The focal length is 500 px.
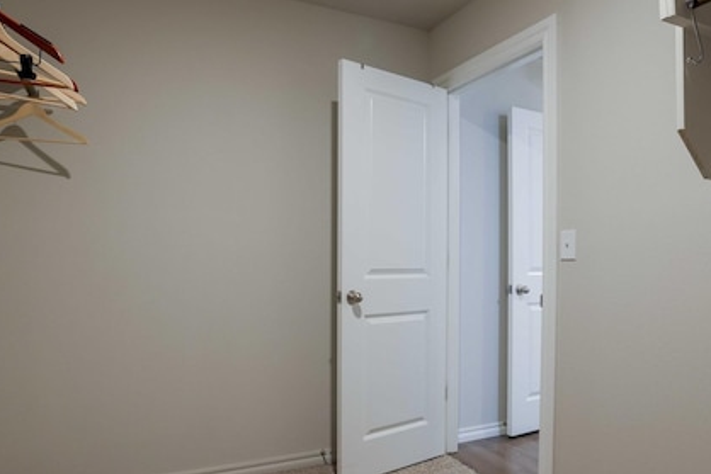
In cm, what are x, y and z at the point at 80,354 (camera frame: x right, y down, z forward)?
(-121, 52, 216)

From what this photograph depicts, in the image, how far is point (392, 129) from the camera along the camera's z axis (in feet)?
8.50

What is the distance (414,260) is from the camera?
2.64m

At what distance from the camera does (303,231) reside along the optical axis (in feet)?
8.66

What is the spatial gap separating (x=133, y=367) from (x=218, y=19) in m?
1.71

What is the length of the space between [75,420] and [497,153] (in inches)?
109

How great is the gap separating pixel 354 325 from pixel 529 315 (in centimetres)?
138

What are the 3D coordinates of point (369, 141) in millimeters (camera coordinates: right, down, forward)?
(67, -461, 2497)

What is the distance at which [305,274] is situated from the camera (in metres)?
2.63

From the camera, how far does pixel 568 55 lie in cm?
210

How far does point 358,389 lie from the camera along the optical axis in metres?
2.38

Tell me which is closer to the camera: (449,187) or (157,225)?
(157,225)

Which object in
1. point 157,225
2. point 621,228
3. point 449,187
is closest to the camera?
point 621,228

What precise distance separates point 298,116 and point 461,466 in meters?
2.03

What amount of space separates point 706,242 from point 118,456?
2454 mm

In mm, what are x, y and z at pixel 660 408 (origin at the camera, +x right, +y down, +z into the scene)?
(1026, 581, 1680)

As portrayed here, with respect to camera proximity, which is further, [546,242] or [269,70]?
[269,70]

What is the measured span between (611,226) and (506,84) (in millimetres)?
1654

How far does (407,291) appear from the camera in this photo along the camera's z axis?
8.53 feet

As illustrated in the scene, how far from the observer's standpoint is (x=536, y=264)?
129 inches

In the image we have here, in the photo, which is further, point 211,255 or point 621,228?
point 211,255

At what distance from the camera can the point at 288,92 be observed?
2638 mm

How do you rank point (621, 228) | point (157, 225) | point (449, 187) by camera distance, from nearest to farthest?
point (621, 228)
point (157, 225)
point (449, 187)
